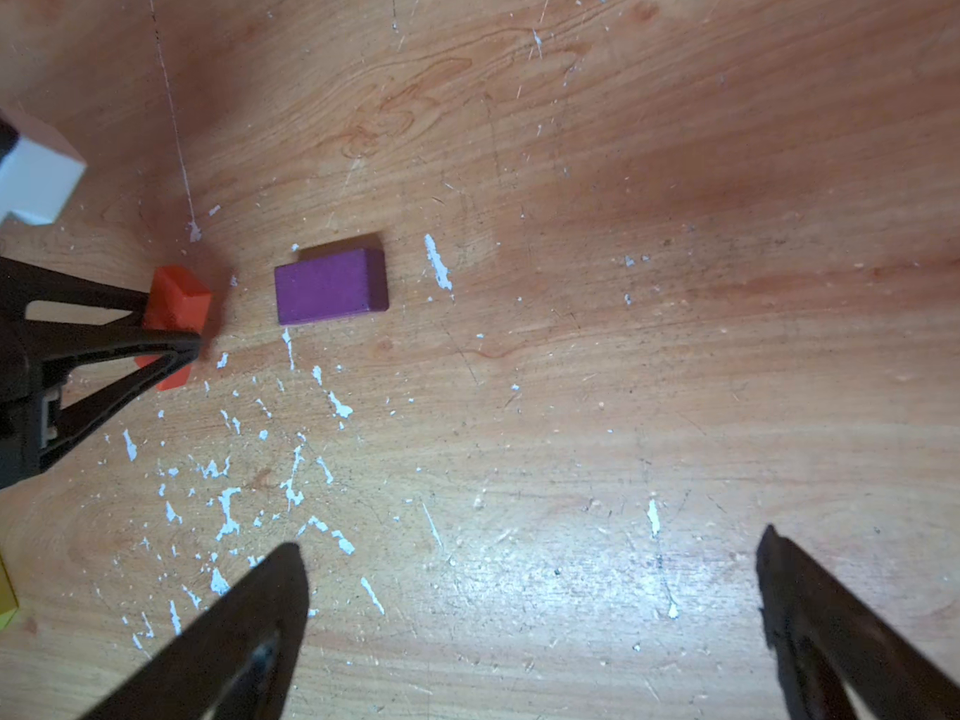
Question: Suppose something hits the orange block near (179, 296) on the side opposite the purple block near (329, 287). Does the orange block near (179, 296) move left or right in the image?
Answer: Right

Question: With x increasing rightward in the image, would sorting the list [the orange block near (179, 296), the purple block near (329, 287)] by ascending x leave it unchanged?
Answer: Yes

